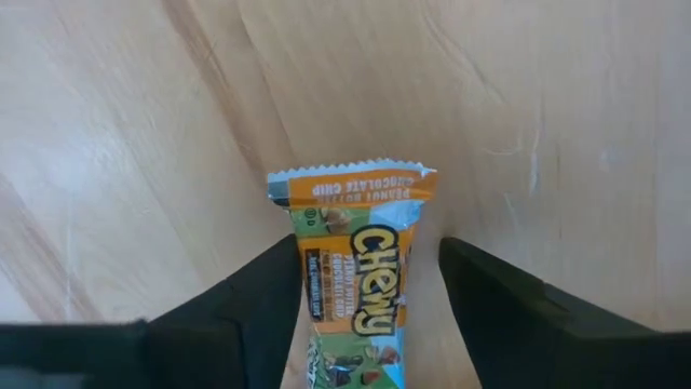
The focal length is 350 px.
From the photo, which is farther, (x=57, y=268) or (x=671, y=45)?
(x=57, y=268)

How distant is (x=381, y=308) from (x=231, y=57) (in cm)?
7.9

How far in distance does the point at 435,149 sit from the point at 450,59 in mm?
24

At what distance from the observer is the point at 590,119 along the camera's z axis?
0.092 meters

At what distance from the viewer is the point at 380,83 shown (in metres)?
0.094

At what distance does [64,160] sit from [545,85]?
14.3cm

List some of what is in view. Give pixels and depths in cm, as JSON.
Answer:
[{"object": "orange-wrapped bar", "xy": [356, 217], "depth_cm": 8.5}]

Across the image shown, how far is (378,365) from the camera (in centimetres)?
10.1

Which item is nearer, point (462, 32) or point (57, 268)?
point (462, 32)

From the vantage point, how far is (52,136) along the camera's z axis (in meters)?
0.108

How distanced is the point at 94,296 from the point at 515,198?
152mm

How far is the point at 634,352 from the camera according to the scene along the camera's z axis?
0.045m

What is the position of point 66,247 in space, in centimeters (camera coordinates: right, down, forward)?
(-9.9, 1.9, 12.4)

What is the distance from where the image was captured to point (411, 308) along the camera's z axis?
12.0 centimetres

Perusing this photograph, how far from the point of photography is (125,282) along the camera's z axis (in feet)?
0.418

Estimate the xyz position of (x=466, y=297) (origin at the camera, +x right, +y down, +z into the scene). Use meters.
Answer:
(0.032, 0.026, 0.091)

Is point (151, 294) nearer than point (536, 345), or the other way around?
point (536, 345)

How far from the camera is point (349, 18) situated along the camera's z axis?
0.088m
